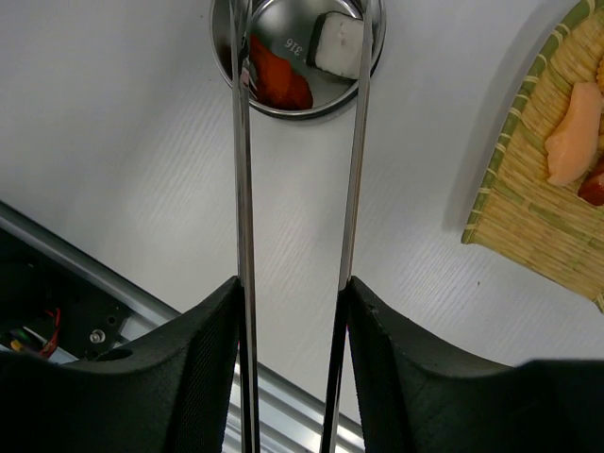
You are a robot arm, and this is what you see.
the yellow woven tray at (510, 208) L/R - right
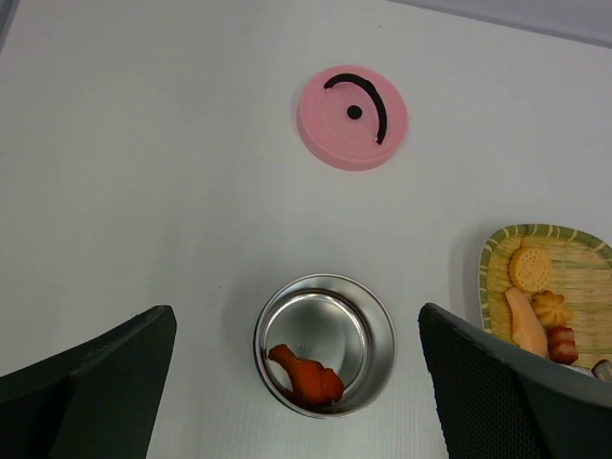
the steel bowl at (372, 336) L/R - right
